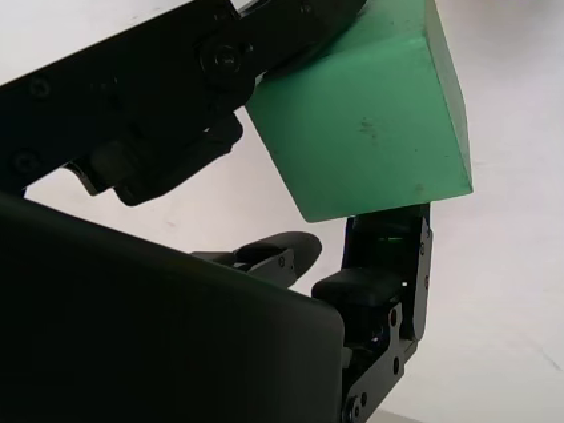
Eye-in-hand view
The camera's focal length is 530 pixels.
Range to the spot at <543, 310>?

~46 cm.

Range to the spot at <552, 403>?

~56 cm.

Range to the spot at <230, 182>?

~43 cm.

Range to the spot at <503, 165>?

~36 cm.

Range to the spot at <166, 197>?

~46 cm.

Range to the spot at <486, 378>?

~56 cm.

